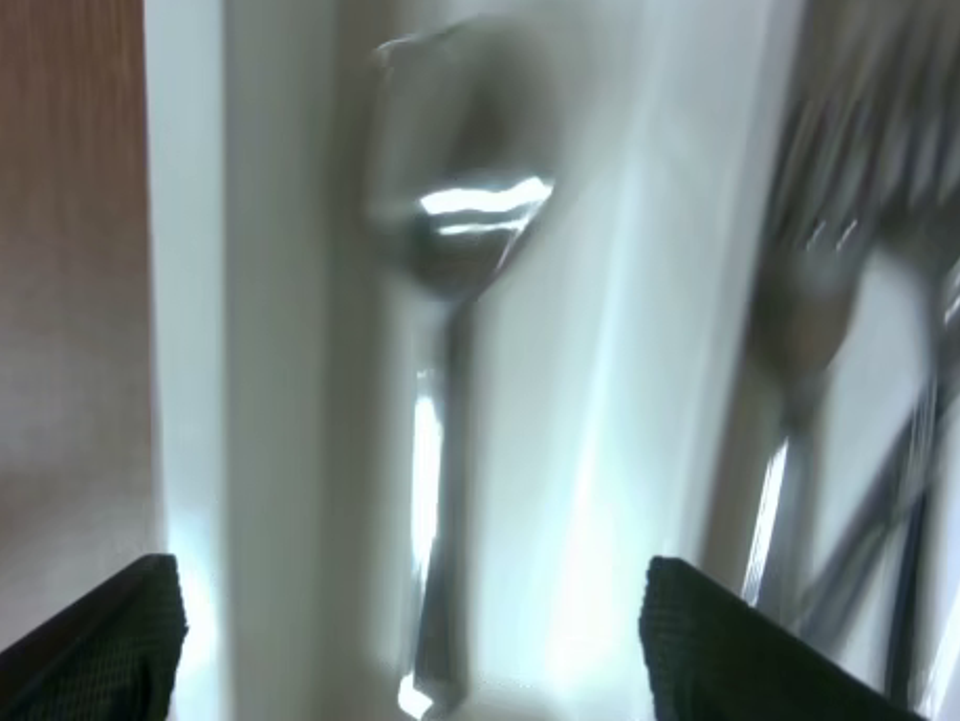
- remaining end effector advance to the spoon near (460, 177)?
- 10.4 cm
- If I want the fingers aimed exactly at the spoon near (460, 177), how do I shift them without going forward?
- Right: 1.4 cm and up: 3.7 cm
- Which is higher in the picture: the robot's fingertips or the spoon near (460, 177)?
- The spoon near (460, 177)
